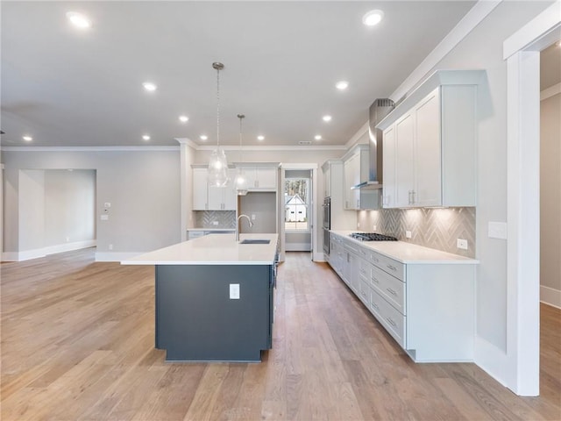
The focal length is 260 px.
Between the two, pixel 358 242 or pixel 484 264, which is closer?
pixel 484 264

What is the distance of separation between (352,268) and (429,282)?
167 cm

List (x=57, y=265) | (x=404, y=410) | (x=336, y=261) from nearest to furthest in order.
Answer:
(x=404, y=410) → (x=336, y=261) → (x=57, y=265)

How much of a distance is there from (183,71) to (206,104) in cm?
99

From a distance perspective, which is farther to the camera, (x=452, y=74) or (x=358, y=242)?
(x=358, y=242)

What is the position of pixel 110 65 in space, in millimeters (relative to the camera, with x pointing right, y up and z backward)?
(-1929, 1641, -2941)

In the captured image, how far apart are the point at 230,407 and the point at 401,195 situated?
2.56 meters

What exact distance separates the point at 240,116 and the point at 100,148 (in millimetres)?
4582

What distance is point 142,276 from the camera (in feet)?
16.8

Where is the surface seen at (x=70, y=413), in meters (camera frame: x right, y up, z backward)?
(-1.36, -1.32, -1.69)

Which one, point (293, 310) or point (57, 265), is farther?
point (57, 265)

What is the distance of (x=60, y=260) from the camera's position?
6.85m

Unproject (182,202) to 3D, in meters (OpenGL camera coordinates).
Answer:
(-2.24, 0.19, -5.96)

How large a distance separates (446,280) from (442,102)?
1520mm

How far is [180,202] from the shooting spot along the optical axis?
675cm

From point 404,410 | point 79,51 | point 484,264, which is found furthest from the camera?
point 79,51

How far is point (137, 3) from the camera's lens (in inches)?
80.5

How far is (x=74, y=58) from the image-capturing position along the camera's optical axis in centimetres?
281

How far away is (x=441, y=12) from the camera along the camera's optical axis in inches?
85.0

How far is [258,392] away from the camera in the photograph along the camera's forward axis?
1.87 metres

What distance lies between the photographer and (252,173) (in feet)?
20.7

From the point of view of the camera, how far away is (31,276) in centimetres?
518

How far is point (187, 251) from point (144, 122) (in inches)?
138
